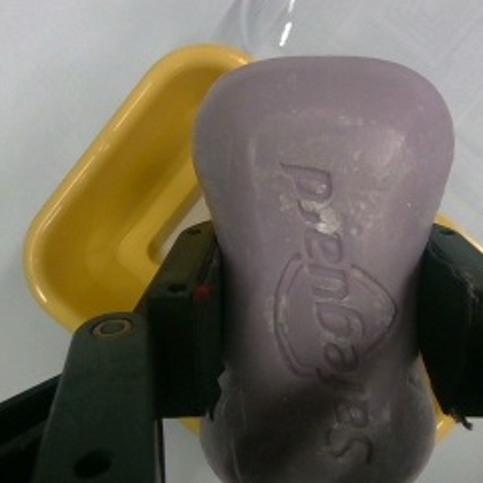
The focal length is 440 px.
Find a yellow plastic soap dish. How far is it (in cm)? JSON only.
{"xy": [105, 228], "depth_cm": 14.2}
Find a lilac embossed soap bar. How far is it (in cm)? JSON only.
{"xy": [323, 250], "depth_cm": 7.0}
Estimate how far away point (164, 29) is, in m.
0.154
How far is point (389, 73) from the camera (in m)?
0.075
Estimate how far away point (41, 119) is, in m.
0.158
